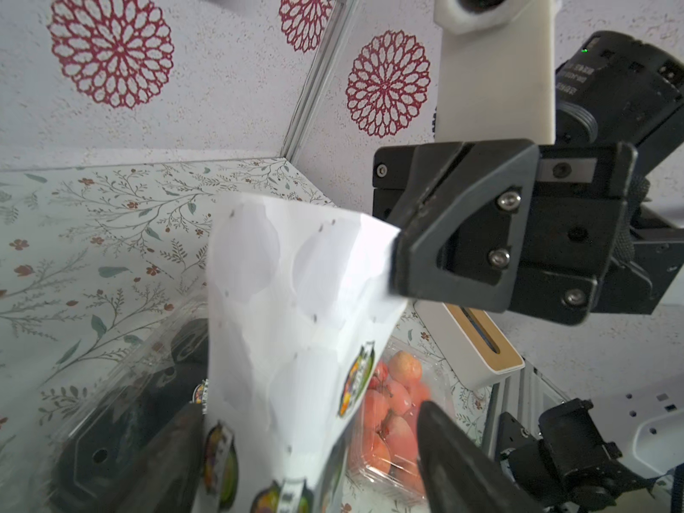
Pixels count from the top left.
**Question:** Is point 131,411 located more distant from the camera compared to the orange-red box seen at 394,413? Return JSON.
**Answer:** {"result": false}

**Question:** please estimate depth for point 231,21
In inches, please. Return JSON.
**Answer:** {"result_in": 20}

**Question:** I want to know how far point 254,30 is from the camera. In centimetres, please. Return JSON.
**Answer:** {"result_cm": 55}

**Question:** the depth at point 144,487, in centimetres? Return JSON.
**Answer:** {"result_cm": 6}

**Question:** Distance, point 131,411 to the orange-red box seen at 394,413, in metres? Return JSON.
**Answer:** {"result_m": 0.27}

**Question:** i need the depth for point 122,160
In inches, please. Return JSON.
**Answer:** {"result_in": 19}

